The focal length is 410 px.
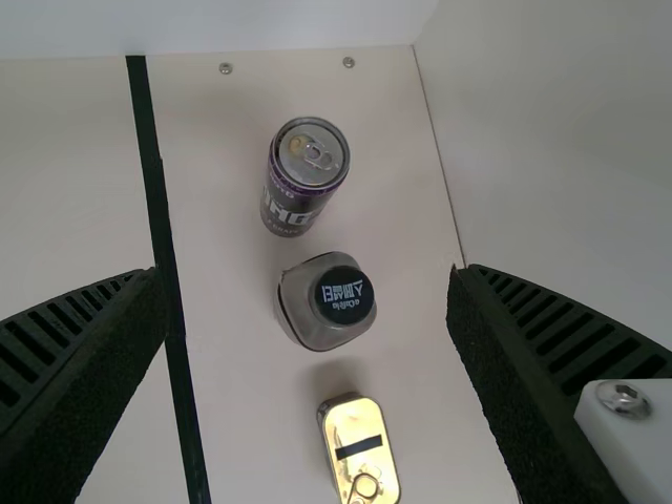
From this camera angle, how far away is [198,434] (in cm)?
37.4

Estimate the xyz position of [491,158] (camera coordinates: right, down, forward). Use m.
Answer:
(0.150, -0.090, 0.398)

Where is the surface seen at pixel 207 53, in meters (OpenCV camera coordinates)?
(-0.138, -0.212, 0.438)

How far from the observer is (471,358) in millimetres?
98

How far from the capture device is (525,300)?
9.3cm

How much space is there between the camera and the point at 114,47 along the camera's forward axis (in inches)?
15.91

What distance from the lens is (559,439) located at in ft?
0.198

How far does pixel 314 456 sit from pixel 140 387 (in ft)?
0.570

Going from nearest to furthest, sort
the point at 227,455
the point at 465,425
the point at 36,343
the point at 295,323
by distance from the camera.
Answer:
the point at 36,343
the point at 295,323
the point at 227,455
the point at 465,425

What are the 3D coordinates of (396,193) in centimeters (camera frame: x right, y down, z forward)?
(6.6, -6.4, 45.9)

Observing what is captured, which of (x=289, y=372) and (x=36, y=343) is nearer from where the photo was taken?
(x=36, y=343)

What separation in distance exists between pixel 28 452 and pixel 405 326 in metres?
0.396

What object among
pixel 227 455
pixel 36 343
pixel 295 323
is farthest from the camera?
pixel 227 455

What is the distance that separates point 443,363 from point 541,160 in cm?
22.6

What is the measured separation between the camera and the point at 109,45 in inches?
15.74

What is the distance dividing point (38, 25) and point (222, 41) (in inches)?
6.27

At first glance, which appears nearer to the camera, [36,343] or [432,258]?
[36,343]

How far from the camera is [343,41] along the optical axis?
46.5 centimetres

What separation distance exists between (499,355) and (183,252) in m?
0.366

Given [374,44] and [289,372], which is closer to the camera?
[289,372]

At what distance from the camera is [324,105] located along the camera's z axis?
0.458m

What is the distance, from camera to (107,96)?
1.338 feet

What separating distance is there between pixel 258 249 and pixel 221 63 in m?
0.206
